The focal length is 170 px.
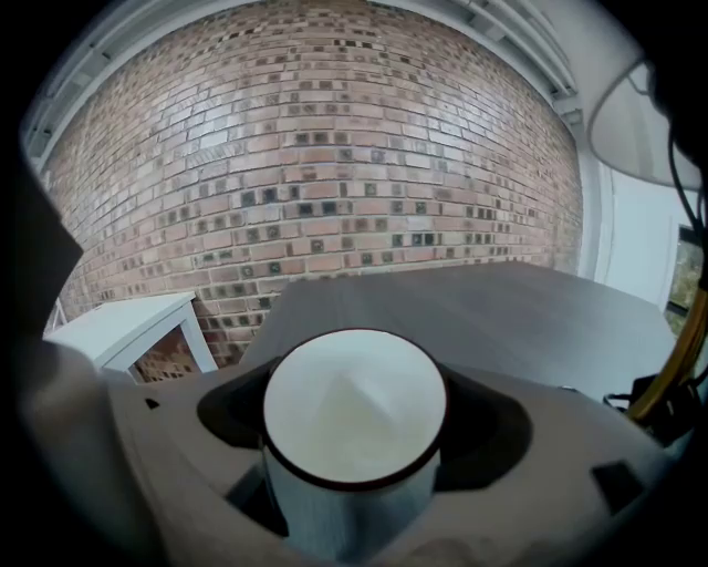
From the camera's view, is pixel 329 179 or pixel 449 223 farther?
pixel 449 223

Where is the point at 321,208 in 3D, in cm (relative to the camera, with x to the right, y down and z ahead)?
(-11.4, -23.3, 51.1)

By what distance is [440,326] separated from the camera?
25.1 cm

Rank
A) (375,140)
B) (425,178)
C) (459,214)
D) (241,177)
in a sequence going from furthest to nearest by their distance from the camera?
(459,214), (425,178), (375,140), (241,177)

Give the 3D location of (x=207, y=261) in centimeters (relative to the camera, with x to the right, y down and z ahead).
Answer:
(-52.8, -6.5, 47.2)

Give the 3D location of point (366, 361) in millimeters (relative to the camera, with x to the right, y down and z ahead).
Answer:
(6, 46, 89)

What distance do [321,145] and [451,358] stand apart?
2.126 feet

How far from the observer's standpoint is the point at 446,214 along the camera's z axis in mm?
600

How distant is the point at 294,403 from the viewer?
0.234ft

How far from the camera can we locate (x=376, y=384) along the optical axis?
0.266 feet

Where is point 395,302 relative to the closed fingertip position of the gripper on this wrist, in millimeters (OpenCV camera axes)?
(92, -4, 246)

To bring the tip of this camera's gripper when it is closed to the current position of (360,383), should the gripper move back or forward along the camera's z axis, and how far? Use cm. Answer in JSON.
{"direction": "back", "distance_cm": 2.3}

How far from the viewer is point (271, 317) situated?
1.023ft

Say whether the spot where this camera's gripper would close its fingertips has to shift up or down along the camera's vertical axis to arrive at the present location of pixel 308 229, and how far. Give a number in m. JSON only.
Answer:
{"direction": "up", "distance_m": 0.219}

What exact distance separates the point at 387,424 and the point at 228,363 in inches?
32.76

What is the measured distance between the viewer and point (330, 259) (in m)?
0.562

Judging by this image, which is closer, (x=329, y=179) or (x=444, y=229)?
(x=329, y=179)

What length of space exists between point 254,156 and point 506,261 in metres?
1.212

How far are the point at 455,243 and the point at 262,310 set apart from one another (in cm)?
81.8

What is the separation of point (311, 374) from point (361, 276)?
49.6cm

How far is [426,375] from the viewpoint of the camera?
7.7 cm

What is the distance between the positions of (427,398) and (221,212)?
26.59 inches

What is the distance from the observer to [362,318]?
29.7 cm

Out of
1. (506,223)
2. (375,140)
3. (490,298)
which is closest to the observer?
(490,298)

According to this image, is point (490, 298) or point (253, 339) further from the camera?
point (490, 298)

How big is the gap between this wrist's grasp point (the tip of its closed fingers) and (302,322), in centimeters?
20.6

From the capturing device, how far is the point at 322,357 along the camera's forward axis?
0.093 meters
